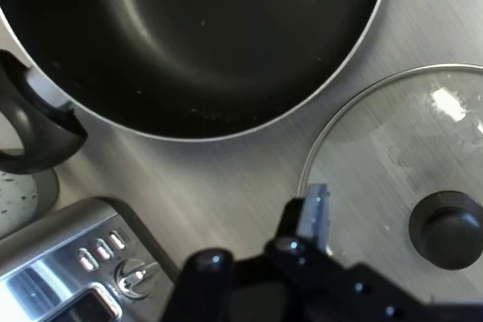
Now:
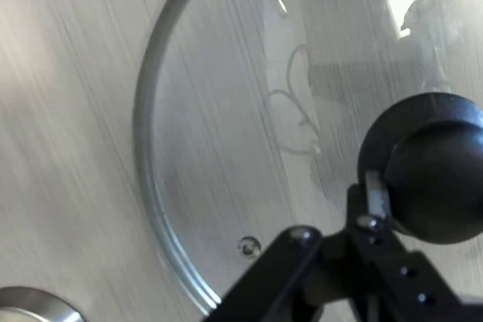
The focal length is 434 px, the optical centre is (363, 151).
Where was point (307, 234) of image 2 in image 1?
on the gripper
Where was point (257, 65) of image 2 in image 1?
hidden
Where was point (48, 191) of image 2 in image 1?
out of view
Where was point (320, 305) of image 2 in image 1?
on the gripper
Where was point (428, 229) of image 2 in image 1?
moved
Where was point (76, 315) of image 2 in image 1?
out of view
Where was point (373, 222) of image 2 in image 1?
on the gripper
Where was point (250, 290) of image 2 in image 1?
on the gripper
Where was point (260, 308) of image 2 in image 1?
on the gripper
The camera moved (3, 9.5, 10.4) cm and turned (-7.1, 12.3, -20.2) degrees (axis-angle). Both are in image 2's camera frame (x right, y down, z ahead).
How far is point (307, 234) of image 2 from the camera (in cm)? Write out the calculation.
Same point in image 1: it moves with the camera, so can't triangulate
Depth ≈ 11.7 cm
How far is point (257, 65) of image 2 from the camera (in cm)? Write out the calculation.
Same point in image 1: hidden, so can't triangulate
Depth ≈ 28.1 cm
